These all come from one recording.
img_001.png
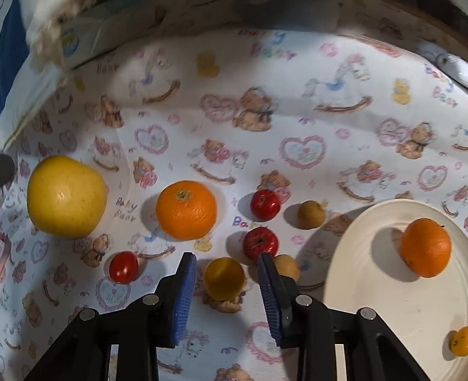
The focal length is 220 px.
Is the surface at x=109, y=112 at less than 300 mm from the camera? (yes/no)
yes
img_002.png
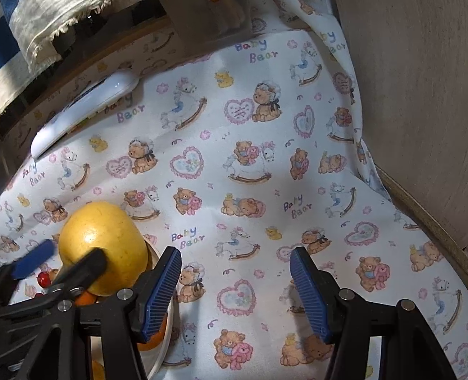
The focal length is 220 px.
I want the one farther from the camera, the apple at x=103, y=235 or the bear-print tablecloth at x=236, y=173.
the bear-print tablecloth
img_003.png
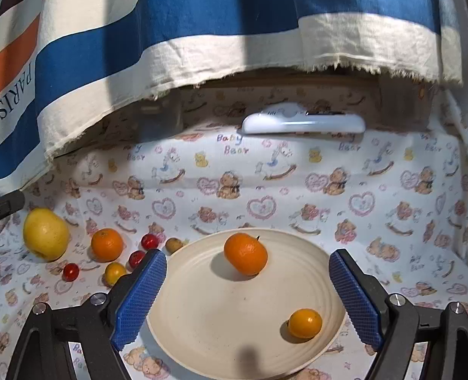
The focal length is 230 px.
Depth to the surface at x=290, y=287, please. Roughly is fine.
about 224 mm
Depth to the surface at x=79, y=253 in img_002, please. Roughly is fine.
about 135 mm
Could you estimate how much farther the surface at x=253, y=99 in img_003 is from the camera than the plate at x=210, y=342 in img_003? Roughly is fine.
about 177 mm
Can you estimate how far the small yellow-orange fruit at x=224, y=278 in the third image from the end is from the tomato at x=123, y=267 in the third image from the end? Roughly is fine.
about 87 mm
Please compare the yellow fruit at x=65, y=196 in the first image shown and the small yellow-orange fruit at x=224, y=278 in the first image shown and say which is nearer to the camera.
the small yellow-orange fruit
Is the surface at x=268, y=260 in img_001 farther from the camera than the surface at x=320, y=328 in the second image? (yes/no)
yes
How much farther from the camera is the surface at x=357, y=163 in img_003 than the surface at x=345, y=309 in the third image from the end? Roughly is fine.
128 mm
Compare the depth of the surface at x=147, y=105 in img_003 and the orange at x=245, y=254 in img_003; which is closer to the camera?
the orange at x=245, y=254 in img_003
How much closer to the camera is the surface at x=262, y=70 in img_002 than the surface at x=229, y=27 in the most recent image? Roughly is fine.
29 mm
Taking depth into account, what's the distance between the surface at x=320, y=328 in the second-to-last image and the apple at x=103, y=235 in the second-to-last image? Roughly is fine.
about 157 mm
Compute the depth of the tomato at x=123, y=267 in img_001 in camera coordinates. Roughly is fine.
about 145 mm
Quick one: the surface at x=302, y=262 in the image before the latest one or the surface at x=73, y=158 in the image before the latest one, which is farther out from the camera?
the surface at x=73, y=158 in the image before the latest one
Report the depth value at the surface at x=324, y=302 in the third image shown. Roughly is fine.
about 198 mm
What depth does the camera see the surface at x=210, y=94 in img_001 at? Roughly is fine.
about 144 mm
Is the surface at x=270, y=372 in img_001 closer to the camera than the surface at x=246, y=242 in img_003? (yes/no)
yes
